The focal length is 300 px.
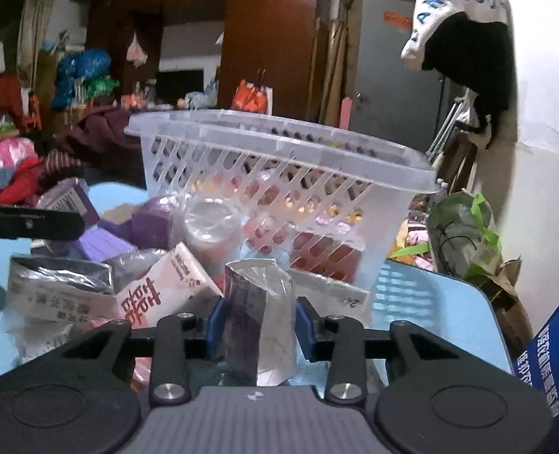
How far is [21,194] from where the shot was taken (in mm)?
757

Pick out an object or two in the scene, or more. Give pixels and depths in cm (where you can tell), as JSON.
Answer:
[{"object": "opened silver-lined purple carton", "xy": [259, 313], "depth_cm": 12.3}, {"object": "blue packet", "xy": [557, 357]}, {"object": "pink-and-white carton", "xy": [158, 289], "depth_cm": 16.7}]

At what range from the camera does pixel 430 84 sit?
6.944 ft

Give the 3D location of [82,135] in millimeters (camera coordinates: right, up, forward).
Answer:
(-722, 345, 902)

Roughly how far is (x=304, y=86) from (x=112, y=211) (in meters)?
2.204

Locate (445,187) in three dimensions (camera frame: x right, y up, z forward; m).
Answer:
(0.812, 0.196, 1.305)

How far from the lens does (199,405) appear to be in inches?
2.04

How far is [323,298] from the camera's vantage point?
0.222 m

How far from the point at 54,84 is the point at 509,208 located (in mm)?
3890

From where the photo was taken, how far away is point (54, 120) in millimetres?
2450

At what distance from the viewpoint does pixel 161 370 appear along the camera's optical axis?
0.205 feet

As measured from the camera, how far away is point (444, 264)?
2.791 feet

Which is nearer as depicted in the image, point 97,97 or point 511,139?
point 511,139

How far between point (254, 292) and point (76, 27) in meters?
4.187

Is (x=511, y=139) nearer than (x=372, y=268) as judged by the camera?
No

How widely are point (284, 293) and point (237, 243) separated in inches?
3.65

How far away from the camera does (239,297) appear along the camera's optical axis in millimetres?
132
